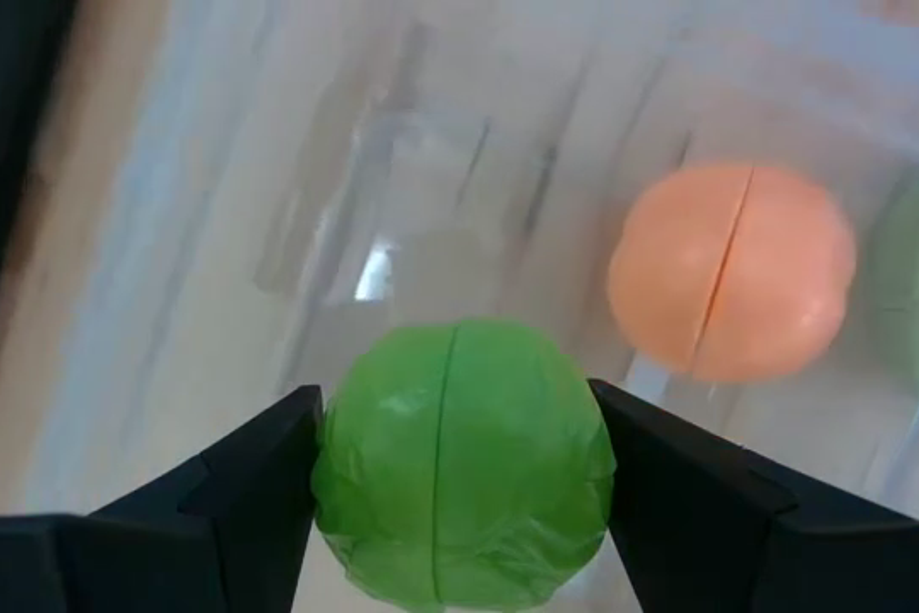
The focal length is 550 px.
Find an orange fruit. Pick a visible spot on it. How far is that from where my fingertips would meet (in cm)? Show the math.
Where the fingertips would meet: pixel (449, 408), depth ≈ 11.0 cm
Orange fruit: pixel (729, 269), depth ≈ 11.2 cm
Forward = object depth - fingertip depth = 11.2 - 11.0 = 0.2 cm
Right of the fingertips ≈ 5.8 cm
Down from the fingertips ≈ -2.8 cm
Straight-line distance = √(forward² + right² + down²) = √(0.2² + 5.8² + (-2.8)²) = 6.4 cm
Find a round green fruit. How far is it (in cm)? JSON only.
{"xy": [458, 457], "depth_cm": 7.6}
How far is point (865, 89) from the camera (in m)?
0.154
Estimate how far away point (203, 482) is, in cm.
6.7
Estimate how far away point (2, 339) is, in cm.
17.1
